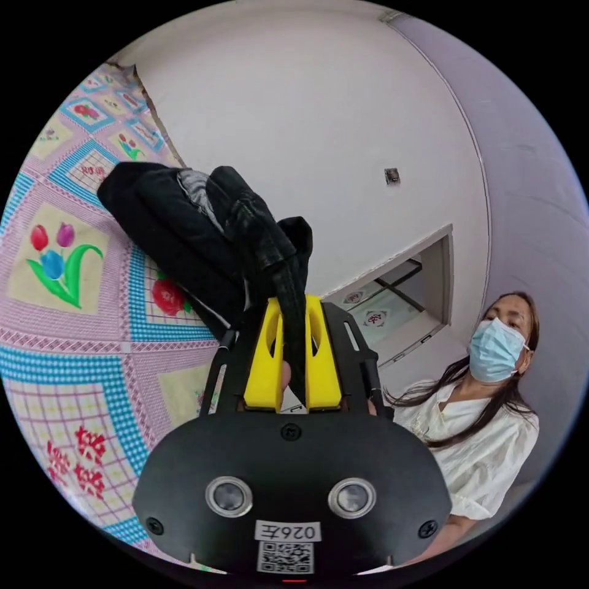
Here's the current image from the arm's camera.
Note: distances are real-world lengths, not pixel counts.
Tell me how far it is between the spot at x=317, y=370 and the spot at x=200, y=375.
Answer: about 302 millimeters
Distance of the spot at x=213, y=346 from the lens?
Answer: about 361 millimeters
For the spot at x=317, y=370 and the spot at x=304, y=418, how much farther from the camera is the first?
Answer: about 25 millimeters
